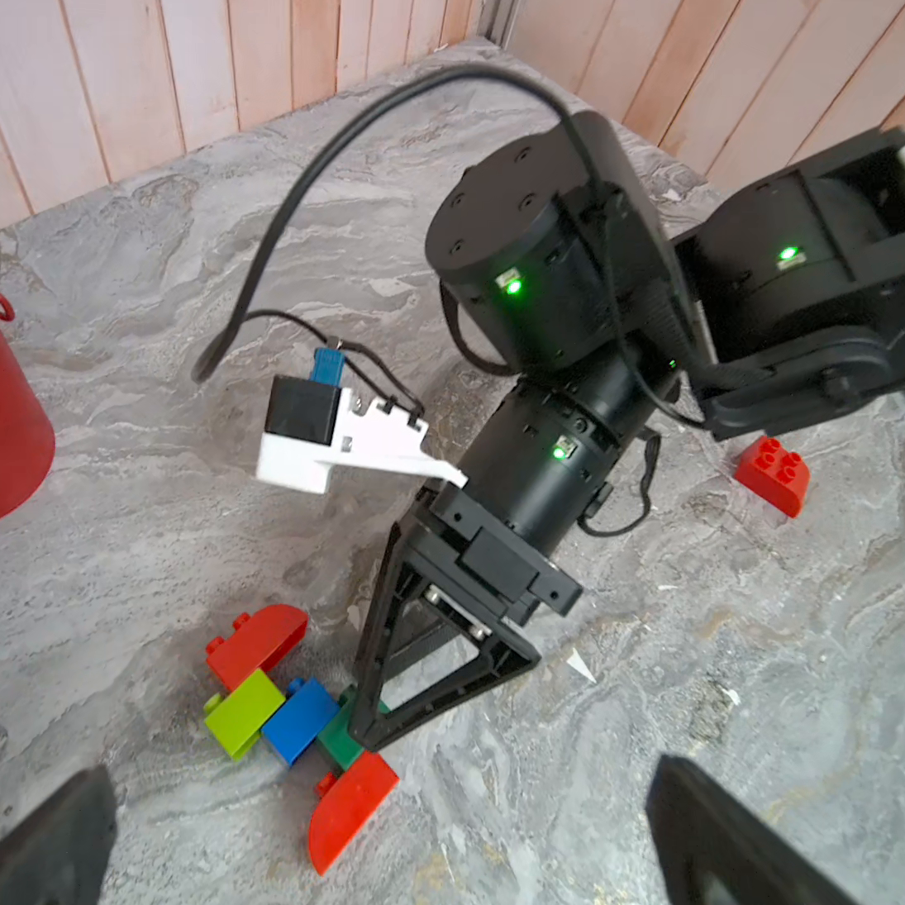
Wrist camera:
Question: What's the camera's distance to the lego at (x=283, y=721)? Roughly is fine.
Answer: Approximately 25 cm.

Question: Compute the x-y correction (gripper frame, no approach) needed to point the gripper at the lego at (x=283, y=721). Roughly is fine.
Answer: The gripper should go 4 cm to the left and 12 cm down.

